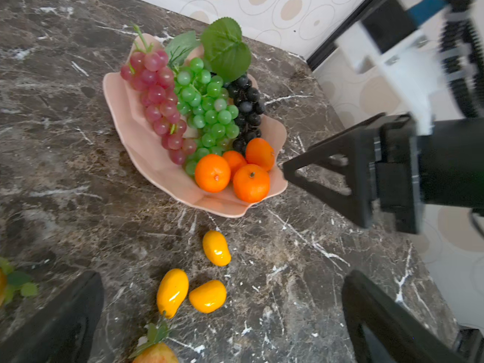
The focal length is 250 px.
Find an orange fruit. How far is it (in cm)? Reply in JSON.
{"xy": [213, 171], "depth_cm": 28.5}
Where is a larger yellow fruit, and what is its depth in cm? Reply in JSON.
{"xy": [171, 293], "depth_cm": 23.0}
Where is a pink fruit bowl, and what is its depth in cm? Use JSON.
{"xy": [135, 129], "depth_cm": 28.0}
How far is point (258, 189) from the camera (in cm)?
27.8
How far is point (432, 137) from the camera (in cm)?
16.5
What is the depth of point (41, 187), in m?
0.233
